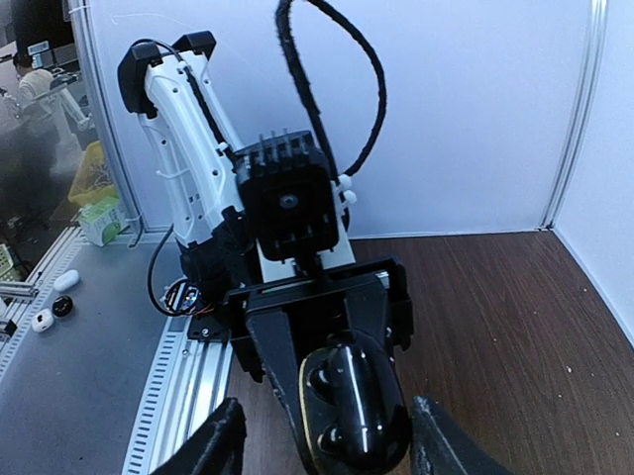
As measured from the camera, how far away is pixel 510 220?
0.741 metres

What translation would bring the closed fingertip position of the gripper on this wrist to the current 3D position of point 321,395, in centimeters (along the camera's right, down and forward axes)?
(-0.2, 0.2, 1.8)

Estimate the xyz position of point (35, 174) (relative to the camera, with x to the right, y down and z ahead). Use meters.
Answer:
(-1.202, -0.255, 1.035)

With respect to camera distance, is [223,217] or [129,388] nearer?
[223,217]

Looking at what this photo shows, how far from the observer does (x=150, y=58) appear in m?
0.270

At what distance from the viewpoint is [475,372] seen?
42.9 centimetres

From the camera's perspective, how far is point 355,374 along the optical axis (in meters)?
0.105

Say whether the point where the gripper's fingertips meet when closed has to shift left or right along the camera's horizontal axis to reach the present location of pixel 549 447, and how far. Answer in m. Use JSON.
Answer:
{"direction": "right", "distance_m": 0.303}

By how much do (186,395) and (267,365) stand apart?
1.204 feet

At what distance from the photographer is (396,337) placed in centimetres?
18.3

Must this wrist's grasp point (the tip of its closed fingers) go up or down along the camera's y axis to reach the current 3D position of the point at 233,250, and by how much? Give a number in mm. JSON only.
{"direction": "up", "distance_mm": 41}

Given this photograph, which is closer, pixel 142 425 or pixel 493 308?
pixel 142 425

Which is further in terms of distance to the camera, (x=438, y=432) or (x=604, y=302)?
(x=604, y=302)

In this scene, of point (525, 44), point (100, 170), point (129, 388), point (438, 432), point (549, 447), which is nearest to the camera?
point (438, 432)

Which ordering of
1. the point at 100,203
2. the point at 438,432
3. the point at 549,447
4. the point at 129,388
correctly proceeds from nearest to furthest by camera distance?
the point at 438,432
the point at 549,447
the point at 129,388
the point at 100,203

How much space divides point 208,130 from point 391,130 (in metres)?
0.408

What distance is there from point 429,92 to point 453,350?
0.449 meters

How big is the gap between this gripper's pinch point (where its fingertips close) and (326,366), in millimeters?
22

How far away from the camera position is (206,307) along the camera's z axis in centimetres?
52.7

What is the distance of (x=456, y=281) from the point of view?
0.577m

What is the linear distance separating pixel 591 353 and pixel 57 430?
863 millimetres

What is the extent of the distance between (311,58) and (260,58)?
89 mm

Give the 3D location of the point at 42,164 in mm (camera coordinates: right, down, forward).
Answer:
(-1136, -287, 1014)

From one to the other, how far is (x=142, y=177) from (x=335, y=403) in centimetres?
69.7

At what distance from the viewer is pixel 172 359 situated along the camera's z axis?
0.460m

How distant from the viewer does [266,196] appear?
126 mm

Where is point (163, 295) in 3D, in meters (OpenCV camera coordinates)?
(-0.293, 0.111, 0.571)
